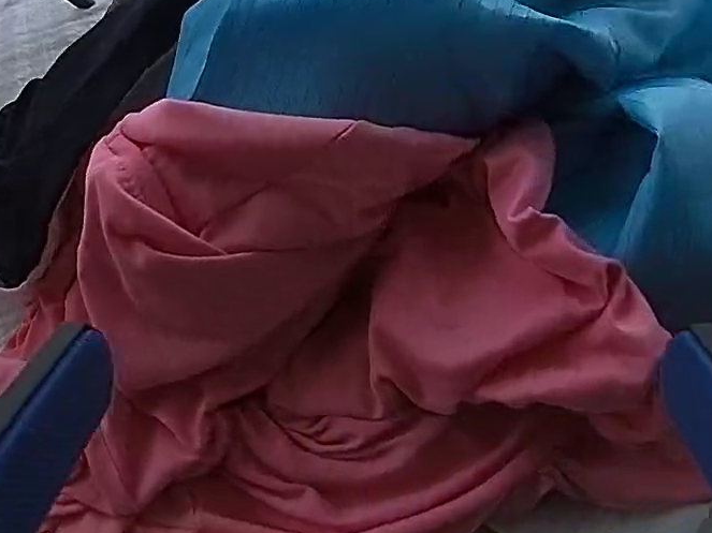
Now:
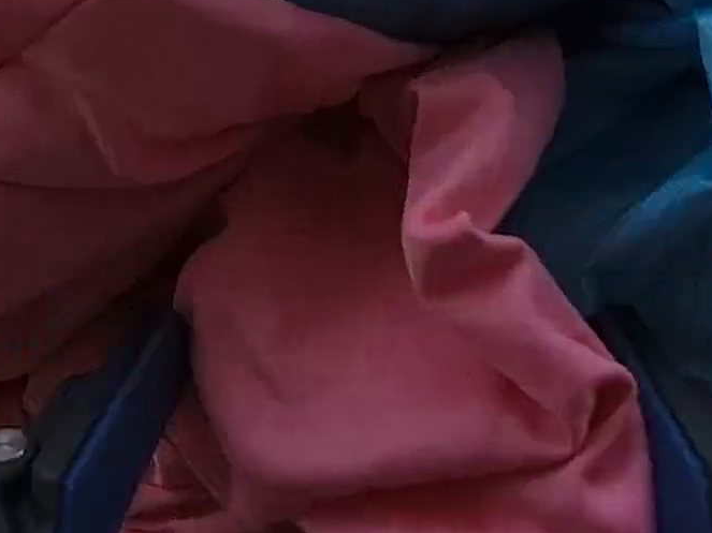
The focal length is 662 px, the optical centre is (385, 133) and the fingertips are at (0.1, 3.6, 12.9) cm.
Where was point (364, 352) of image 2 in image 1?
[491, 292]
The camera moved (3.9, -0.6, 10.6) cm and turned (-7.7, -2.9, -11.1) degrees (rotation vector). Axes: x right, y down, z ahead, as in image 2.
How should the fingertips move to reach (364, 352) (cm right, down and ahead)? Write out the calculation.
Same point in image 1: (491, 292)
Lens distortion: small
With the camera's turn undone = (491, 292) rotated by (7.7, 2.9, 11.1) degrees = (499, 222)
Shift in x = 499 - 364 = 135 px
Pixels from centre = 499 - 385 = 114 px
Depth = (focal length * move right - pixels from centre * move ahead) / shift = (662 * 3.9 - 114 * 10.6) / 135 = (2581.8 - 1208.4) / 135 = 1373.4 / 135 = 10.2 cm
Right of the camera ~ -0.3 cm
Down from the camera ~ 3.5 cm
From the fingertips = (right, down, depth) - fingertips = (-0.3, 3.5, 10.2) - (0.1, 3.6, 12.9) = (-0.4, -0.1, -2.7) cm
Between the fingers? maybe
